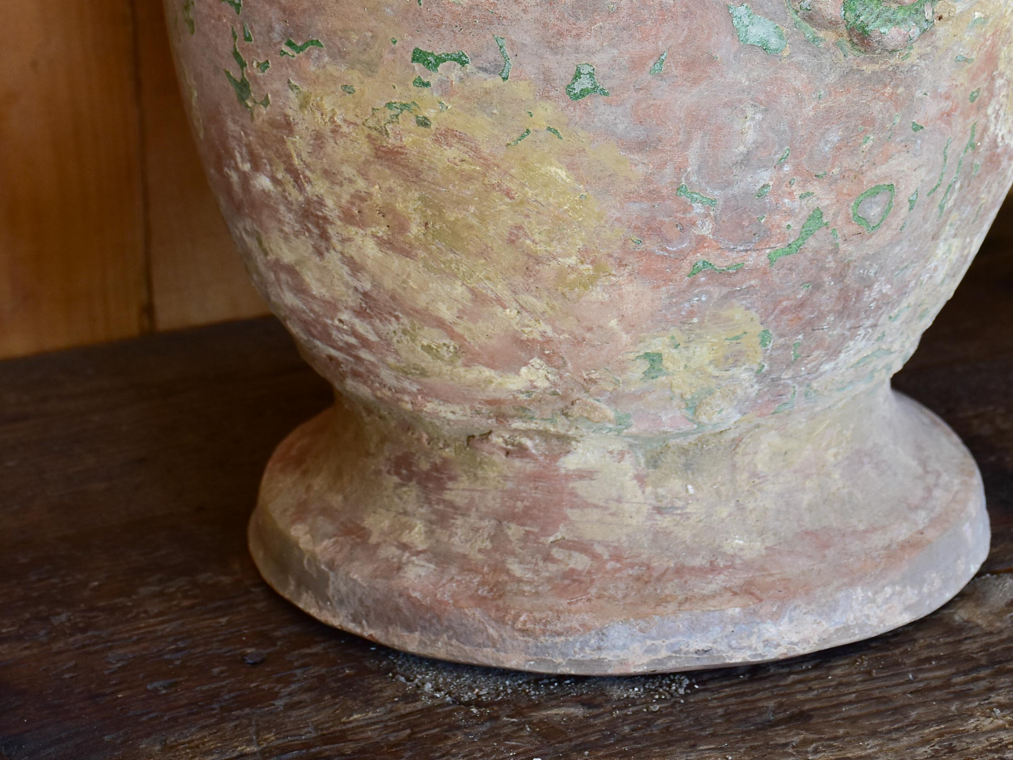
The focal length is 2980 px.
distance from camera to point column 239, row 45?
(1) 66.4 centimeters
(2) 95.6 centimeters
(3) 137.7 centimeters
(3)
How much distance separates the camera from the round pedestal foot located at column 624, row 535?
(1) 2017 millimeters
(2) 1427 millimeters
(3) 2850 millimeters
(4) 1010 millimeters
(2)
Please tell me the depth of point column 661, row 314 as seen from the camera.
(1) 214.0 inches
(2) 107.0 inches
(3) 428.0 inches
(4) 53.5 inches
(4)
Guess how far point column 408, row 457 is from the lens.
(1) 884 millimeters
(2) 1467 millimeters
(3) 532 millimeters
(2)
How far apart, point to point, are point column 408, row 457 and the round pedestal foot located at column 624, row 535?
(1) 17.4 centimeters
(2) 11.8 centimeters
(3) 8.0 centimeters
(2)
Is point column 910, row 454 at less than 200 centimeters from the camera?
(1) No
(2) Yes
(2)
